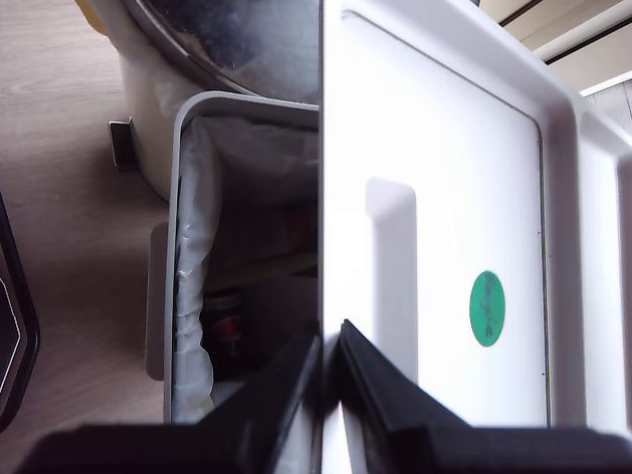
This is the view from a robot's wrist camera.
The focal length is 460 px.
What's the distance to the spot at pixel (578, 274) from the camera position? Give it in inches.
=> The distance between the lens and the spot at pixel (578, 274) is 10 inches.
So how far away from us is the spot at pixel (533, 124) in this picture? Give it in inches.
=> From the lens, the spot at pixel (533, 124) is about 10 inches away.
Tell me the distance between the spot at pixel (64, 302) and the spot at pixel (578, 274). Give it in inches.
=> The distance separating the spot at pixel (64, 302) and the spot at pixel (578, 274) is roughly 33 inches.
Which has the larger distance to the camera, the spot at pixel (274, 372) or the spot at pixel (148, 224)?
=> Comparing the spot at pixel (148, 224) and the spot at pixel (274, 372), the more distant object is the spot at pixel (148, 224).
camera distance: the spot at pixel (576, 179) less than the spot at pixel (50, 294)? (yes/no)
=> yes
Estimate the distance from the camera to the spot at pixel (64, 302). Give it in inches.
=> From the lens, the spot at pixel (64, 302) is about 33 inches away.
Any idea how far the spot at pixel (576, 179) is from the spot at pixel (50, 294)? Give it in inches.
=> The 3D distance between the spot at pixel (576, 179) and the spot at pixel (50, 294) comes to 34 inches.
